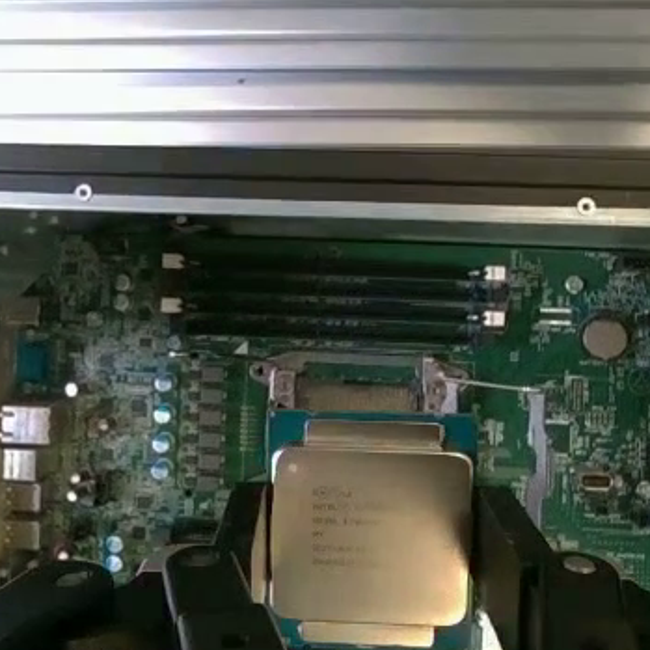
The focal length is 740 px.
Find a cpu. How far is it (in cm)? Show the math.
Position in the image: (371, 537)
Edges: (366, 622), (373, 451)
Apparent span = √((373 - 366)² + (622 - 451)²) = 171 px
True span ≈ 3.2 cm
Distance from the camera = focal length × true span / apparent span = 740 × 3.2 / 171 = 13.8 cm
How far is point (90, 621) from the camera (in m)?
0.094
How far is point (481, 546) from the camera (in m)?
0.132
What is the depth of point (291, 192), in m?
0.203
